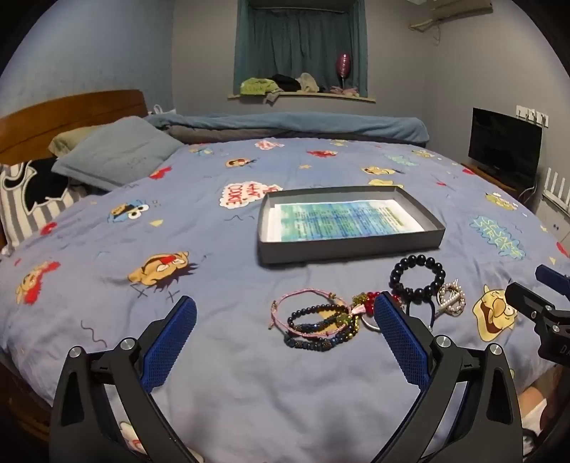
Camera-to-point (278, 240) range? 35 cm
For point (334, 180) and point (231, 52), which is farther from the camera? point (231, 52)
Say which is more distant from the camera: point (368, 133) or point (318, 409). point (368, 133)
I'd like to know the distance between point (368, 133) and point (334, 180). 81 cm
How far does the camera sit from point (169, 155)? 92 cm
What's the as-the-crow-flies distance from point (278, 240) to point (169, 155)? 89 cm
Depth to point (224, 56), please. 171 cm
